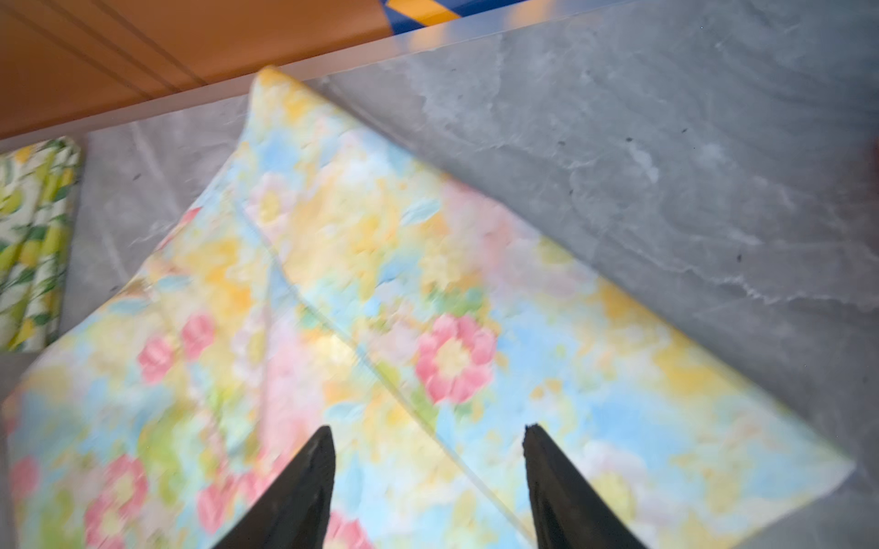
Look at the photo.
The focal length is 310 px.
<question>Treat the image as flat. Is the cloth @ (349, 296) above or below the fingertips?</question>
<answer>above</answer>
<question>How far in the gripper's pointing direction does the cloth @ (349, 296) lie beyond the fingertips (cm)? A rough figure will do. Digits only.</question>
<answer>11</answer>
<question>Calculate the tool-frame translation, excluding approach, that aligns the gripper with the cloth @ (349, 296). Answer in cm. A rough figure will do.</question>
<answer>left 5, down 2</answer>
